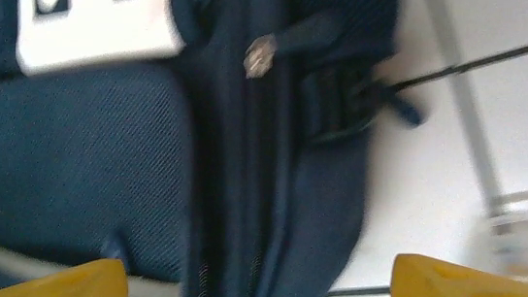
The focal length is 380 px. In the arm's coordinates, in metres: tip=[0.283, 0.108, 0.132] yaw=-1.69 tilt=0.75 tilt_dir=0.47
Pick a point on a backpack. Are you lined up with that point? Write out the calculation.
Backpack: at (161, 97)
Going straight down, the gripper lands at: (346, 236)
Error right in the image ~ -0.070 m
Error up in the image ~ 0.063 m
Image right, in the arm's axes = (cos(yaw), sin(yaw)) = (cos(-1.69), sin(-1.69)) = (-0.119, -0.993)
Image up, in the arm's axes = (-sin(yaw), cos(yaw)) = (0.993, -0.119)
Move = error right * image right + error up * image up = -0.070 * (-0.119, -0.993) + 0.063 * (0.993, -0.119) = (0.071, 0.062) m
Target = tip + move = (0.283, 0.108) + (0.071, 0.062) = (0.354, 0.170) m
Distance to move = sqrt(0.071**2 + 0.062**2) = 0.094 m
Lined up (within 0.02 m)? 0.094 >= 0.02, so no
